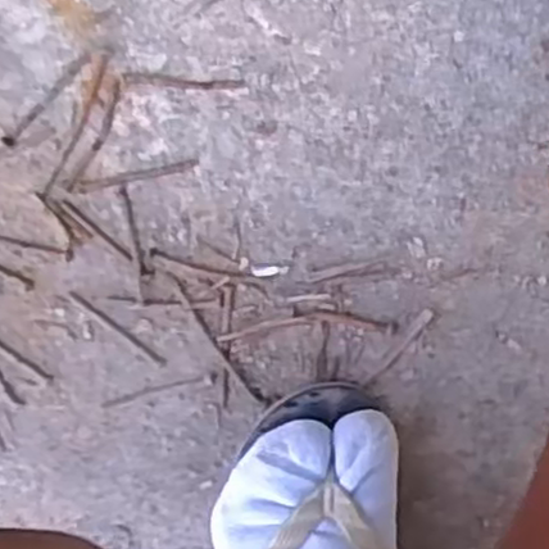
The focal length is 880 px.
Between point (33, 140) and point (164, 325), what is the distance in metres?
0.140

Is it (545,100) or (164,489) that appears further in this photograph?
(164,489)

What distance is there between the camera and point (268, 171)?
53.2 cm

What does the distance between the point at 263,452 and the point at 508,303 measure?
16.8 cm

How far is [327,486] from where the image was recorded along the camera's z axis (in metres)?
0.513

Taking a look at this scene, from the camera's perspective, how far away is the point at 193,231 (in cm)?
54.3

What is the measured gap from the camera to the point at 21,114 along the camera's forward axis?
0.551 metres

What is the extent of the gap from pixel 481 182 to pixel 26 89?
28.5 cm

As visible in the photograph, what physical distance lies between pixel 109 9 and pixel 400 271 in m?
0.238

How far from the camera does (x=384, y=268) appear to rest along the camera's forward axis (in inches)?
20.93

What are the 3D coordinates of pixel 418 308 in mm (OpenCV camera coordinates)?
(87, 20, 533)

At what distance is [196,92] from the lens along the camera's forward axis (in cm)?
53.3

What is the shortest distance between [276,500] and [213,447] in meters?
0.063

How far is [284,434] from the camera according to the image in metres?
0.519

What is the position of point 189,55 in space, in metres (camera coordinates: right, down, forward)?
(-0.052, -0.133, 0.530)

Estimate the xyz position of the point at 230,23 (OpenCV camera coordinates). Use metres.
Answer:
(-0.027, -0.151, 0.524)

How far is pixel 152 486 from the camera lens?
565 millimetres

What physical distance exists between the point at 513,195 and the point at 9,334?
323 mm

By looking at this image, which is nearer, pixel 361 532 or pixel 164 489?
pixel 361 532

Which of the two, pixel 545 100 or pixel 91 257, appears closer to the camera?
pixel 545 100

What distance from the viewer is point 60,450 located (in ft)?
1.882
